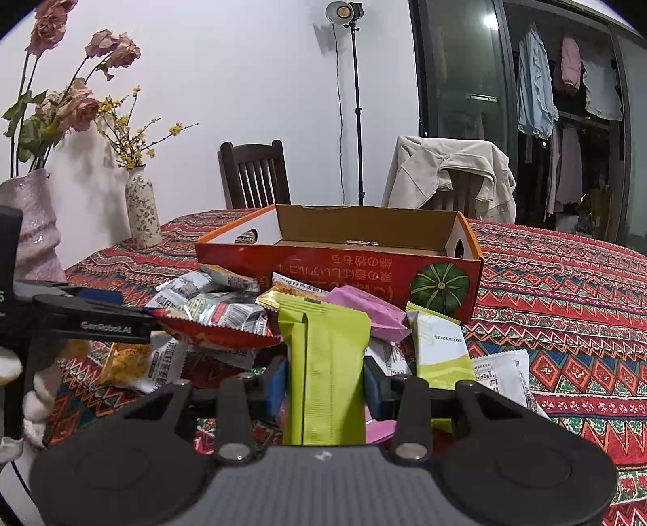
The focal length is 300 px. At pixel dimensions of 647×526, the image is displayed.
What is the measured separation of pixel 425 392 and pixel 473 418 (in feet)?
0.062

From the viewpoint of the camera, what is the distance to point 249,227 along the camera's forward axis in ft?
1.523

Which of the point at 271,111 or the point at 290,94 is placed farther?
the point at 290,94

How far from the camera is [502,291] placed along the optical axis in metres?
0.340

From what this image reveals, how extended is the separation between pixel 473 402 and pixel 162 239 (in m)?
0.740

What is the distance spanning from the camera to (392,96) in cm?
162.0

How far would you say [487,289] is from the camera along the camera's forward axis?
1.143 feet

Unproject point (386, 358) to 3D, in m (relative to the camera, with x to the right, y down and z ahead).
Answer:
(0.046, 0.049, 0.215)

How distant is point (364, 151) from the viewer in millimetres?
1793

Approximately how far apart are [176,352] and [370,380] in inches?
7.54

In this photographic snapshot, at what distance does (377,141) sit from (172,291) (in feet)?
6.024

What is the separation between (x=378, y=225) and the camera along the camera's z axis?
49.2cm

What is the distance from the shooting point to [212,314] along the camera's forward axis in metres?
0.211

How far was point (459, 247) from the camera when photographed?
1.276 ft

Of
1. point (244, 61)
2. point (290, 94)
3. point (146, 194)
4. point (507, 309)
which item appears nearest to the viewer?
point (507, 309)

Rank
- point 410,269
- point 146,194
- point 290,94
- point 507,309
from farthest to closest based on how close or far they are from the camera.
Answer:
1. point 290,94
2. point 146,194
3. point 507,309
4. point 410,269

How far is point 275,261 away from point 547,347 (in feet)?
0.977

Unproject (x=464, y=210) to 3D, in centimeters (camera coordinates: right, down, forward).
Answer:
(60.0, -35.2, 115.6)

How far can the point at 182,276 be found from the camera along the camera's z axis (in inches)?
13.33

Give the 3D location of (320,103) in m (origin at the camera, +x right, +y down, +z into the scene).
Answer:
(-0.024, -1.133, 1.549)

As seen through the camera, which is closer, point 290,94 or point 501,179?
point 501,179

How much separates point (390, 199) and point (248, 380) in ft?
4.091

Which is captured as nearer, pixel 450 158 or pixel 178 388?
pixel 178 388
